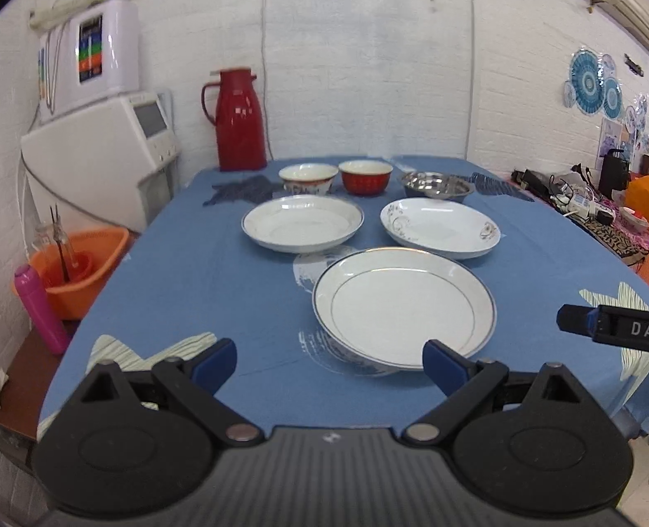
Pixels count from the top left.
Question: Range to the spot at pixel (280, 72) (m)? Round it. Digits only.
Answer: 0.77

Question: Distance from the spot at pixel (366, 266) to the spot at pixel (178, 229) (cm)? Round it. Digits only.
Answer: 34

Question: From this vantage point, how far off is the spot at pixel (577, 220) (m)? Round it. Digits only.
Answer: 0.73

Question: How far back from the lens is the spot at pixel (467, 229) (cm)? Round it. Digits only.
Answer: 45

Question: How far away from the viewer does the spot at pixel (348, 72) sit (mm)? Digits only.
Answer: 790

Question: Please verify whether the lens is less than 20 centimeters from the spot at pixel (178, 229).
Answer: no

